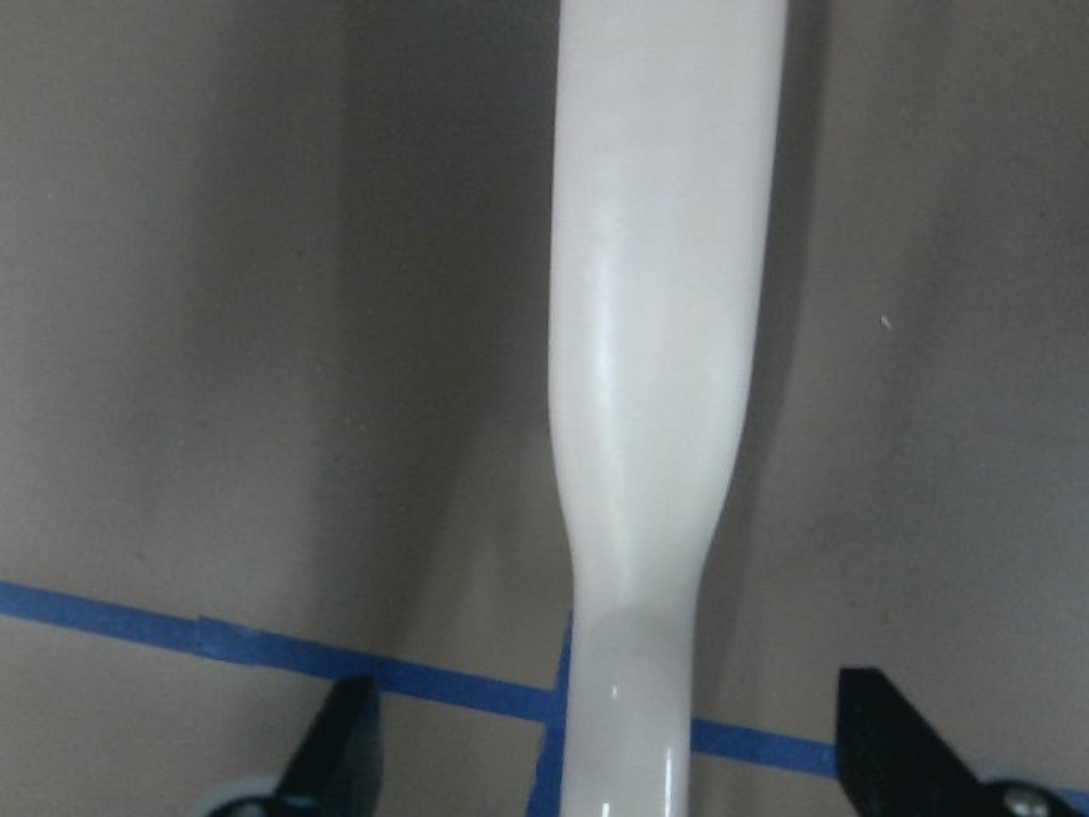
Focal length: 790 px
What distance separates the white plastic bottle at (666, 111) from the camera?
13.5 centimetres
